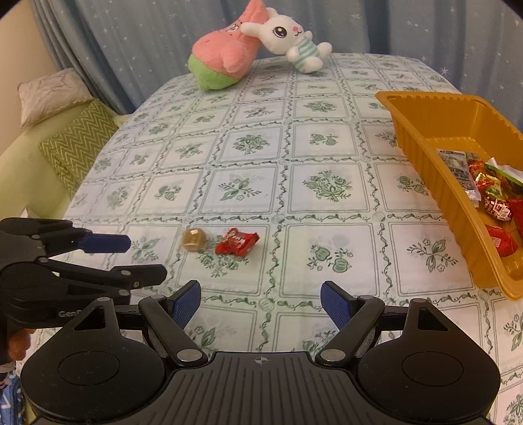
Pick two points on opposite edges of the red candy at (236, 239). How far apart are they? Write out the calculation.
Physical size ≈ 2.3 cm
Opposite edges: (235, 255), (238, 230)
Size in pixels = √((238 − 235)² + (255 − 230)²) = 25 px
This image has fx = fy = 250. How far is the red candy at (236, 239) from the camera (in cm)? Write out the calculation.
Depth = focal length × physical size ÷ size in pixels = 250 × 2.3 ÷ 25 = 23.0 cm
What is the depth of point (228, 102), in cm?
42.5
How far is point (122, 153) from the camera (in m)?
0.41
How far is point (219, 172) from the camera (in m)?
0.31
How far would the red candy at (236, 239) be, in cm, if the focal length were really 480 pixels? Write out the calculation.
Depth = focal length × physical size ÷ size in pixels = 480 × 2.3 ÷ 25 = 44.2 cm
